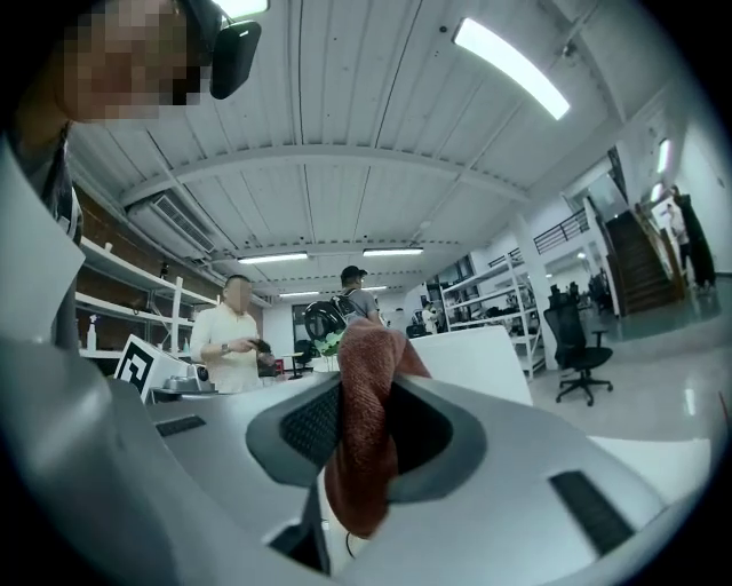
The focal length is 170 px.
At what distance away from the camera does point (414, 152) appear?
5.292ft

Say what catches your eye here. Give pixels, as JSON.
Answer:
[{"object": "shade", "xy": [471, 357]}, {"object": "cloth", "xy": [364, 458]}]

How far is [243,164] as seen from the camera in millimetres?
1226

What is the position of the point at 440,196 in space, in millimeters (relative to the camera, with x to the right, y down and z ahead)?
(1122, -1399, 2338)

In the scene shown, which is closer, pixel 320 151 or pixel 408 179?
pixel 320 151

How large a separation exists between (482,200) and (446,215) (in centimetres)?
66.9

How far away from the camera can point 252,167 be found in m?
1.299

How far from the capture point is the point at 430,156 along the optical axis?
65.25 inches

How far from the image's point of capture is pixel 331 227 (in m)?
2.843

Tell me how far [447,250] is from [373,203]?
7.598 feet

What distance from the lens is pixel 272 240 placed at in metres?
2.943

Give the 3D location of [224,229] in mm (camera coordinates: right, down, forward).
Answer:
(-2383, -981, 2330)

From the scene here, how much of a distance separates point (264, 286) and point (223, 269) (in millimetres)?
1202

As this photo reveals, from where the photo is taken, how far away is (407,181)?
6.686 feet

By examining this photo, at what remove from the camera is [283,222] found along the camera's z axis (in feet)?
8.252

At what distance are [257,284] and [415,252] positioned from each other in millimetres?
4216

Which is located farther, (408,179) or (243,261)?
(243,261)
